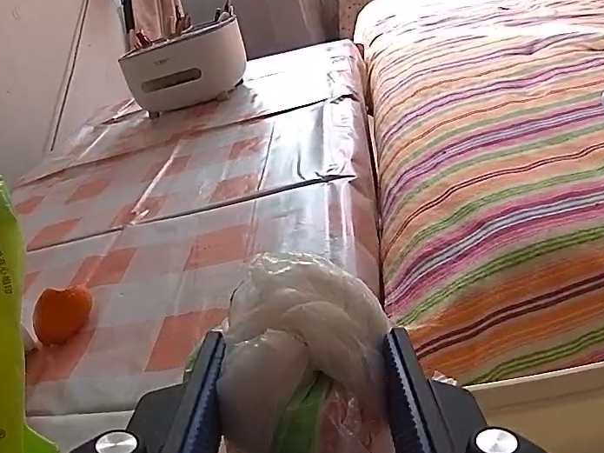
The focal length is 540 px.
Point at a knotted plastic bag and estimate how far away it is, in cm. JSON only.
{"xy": [303, 416], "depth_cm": 9.9}
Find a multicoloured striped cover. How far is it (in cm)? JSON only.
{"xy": [506, 192], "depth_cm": 36.0}
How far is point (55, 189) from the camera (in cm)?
68.9
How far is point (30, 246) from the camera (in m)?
0.535
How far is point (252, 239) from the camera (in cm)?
41.3
